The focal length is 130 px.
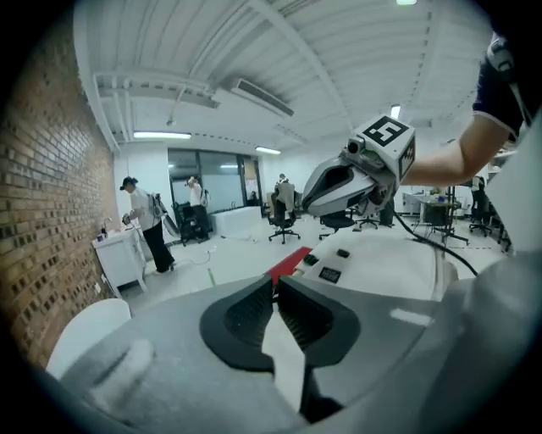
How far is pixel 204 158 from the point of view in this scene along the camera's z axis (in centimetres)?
353.5

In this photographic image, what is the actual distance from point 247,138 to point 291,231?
3264mm

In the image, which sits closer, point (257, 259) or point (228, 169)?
point (257, 259)

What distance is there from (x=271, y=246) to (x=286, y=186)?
117.3 centimetres

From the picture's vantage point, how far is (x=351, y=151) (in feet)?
0.54

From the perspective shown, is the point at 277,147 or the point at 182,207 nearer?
the point at 182,207

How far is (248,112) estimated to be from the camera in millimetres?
2061

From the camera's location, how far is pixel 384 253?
0.23 metres

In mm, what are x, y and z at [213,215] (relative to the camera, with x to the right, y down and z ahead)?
(-1701, 54, 3505)

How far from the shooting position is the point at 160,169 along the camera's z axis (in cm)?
243.7

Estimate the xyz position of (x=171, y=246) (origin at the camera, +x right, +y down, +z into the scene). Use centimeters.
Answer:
(-256.2, 82.2, 269.6)

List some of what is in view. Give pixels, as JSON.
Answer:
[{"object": "bag", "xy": [284, 358]}, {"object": "white cabinet", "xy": [118, 258]}]

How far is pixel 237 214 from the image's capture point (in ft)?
11.54

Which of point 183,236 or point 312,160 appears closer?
point 183,236

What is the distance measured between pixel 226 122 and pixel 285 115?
4.838 feet

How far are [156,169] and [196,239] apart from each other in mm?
2004

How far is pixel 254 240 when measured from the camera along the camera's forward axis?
2791 millimetres

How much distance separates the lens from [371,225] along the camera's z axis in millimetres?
2669
